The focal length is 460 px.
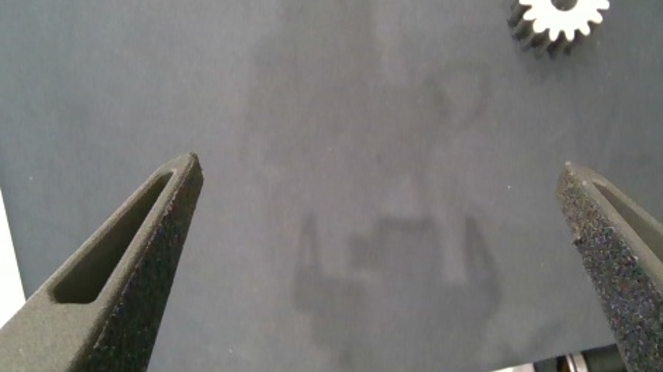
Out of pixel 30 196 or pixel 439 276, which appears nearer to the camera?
pixel 439 276

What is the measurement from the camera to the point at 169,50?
33.1 centimetres

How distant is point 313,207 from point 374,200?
4.2 cm

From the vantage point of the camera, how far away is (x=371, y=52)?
0.313m

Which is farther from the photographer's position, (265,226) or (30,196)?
(30,196)

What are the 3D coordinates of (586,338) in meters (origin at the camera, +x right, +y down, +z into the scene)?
(0.164, 0.099, 0.289)

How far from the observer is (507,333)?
0.969ft

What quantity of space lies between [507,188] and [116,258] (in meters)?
0.261

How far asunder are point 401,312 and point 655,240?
8.77 inches

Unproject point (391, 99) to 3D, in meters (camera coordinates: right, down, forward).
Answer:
(0.041, -0.059, 0.310)

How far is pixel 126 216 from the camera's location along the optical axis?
0.316 ft

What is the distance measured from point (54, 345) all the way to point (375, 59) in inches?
10.90

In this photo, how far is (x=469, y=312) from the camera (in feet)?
0.981

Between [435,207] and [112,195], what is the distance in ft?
0.751

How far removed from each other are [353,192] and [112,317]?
0.242m

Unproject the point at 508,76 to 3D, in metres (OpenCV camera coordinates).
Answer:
(0.118, -0.073, 0.301)

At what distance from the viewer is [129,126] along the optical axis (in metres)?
0.333

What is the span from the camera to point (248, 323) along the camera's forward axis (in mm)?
317

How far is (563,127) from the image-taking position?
0.968 ft

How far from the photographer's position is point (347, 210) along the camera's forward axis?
0.312 meters

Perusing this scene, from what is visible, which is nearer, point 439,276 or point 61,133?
point 439,276
